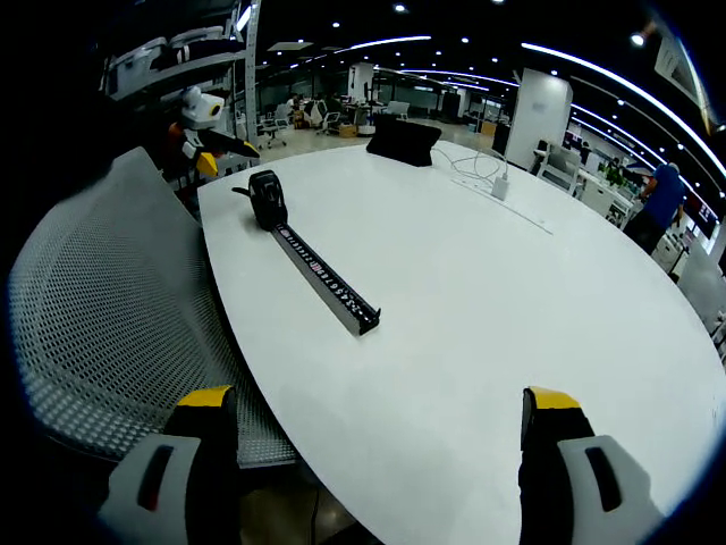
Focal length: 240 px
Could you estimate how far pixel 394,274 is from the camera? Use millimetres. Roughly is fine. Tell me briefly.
Along the camera's viewing axis, pixel 394,274 is 299 millimeters out.
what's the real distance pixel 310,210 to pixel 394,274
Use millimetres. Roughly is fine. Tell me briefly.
The 3D distance between pixel 310,210 and pixel 394,274 comes to 211 millimeters.
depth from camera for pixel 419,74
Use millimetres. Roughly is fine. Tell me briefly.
Pixel 419,74 has a depth from the camera of 4491 millimeters.
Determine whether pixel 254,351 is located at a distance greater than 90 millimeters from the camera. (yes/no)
Yes
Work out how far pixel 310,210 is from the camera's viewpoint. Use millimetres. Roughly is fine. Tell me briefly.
In camera coordinates, pixel 310,210 has a depth of 409 millimeters.
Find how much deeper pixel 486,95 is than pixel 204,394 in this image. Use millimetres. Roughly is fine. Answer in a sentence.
Behind pixel 204,394, at a greater camera distance, sits pixel 486,95, by 4313 millimeters.
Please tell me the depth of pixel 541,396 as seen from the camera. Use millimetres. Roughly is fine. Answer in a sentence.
The distance from the camera to pixel 541,396 comes out to 82 millimeters.
